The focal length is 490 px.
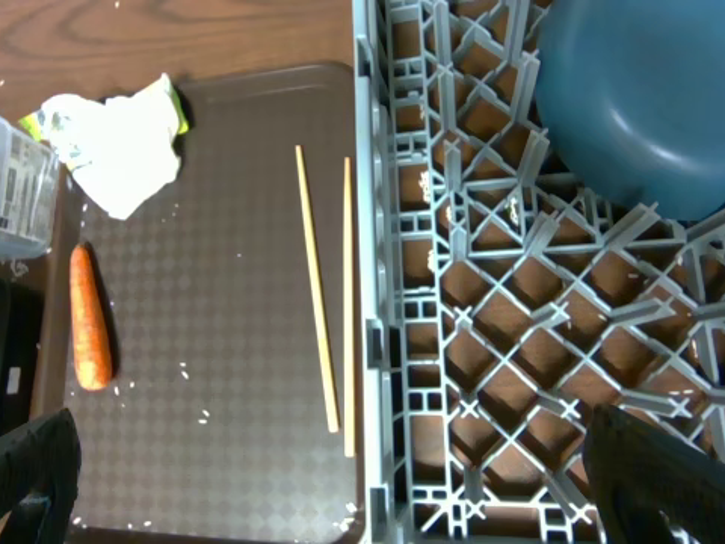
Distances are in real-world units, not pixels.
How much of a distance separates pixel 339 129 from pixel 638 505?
381 mm

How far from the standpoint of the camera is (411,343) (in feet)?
1.223

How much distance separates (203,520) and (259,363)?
13.2cm

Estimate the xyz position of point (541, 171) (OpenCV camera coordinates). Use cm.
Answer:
(13.3, -7.5, 37.2)

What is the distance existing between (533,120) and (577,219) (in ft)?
0.277

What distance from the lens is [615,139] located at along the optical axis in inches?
11.59

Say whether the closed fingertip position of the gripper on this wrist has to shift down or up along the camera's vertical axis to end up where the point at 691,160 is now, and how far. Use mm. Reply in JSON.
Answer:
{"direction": "up", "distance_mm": 97}

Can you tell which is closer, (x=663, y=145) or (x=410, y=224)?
(x=663, y=145)

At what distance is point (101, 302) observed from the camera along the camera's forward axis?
17.25 inches

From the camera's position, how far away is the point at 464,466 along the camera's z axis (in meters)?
0.349

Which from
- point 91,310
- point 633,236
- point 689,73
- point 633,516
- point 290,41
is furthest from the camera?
point 290,41

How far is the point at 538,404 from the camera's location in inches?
13.52

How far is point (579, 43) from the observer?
0.983 ft

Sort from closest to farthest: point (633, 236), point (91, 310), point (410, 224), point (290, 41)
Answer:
1. point (633, 236)
2. point (410, 224)
3. point (91, 310)
4. point (290, 41)

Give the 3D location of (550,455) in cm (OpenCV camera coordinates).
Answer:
(13.0, 12.8, 34.7)

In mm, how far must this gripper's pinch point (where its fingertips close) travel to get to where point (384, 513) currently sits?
215

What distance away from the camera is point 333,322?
392 millimetres

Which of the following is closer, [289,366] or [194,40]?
[289,366]

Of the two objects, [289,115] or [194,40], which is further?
[194,40]

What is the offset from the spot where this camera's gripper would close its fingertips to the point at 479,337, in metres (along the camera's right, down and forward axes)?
(0.089, 0.013, 0.264)

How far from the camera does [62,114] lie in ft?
1.346

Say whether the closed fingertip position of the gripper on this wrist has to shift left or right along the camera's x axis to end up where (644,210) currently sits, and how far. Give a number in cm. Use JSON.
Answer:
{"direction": "right", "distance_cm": 16.5}

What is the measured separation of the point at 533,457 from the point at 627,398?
2.88 inches

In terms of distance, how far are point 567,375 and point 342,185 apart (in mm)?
224

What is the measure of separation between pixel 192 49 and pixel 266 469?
0.398 metres

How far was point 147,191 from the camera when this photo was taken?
44.3cm

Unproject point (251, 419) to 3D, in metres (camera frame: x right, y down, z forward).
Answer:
(-0.090, 0.119, 0.392)
